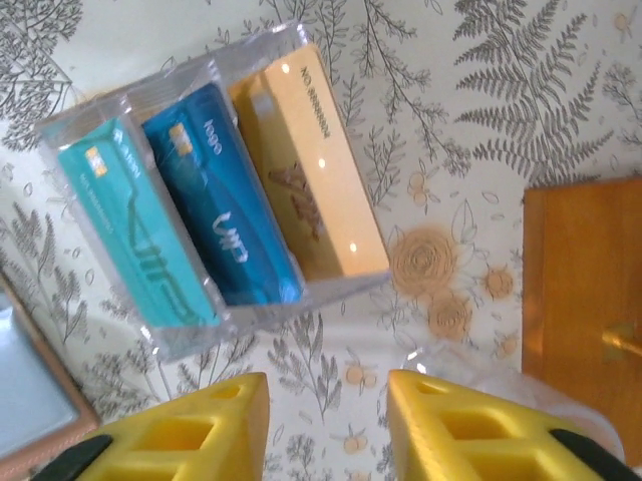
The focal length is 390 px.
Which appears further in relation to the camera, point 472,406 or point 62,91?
point 62,91

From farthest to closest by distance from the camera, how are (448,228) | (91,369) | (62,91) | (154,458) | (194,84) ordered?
(448,228), (91,369), (62,91), (194,84), (154,458)

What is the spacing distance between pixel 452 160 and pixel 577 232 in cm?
9.0

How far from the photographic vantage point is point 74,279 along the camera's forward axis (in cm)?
18.9

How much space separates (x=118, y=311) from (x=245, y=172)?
0.109 meters

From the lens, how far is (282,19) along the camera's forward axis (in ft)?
0.622

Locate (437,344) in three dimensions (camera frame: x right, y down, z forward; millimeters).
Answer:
(70, 64, 240)

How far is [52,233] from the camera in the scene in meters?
0.183

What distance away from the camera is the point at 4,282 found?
0.595ft

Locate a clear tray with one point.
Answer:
(121,95)

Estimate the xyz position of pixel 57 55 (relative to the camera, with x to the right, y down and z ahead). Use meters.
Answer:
(-0.118, -0.082, 0.171)

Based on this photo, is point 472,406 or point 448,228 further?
point 448,228

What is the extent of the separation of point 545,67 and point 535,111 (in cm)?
2.5

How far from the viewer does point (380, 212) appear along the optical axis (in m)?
0.220

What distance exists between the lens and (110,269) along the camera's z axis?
0.625 feet

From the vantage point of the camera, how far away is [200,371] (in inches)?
8.34

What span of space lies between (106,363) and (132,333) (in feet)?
0.068

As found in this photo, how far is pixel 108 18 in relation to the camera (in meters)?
0.173
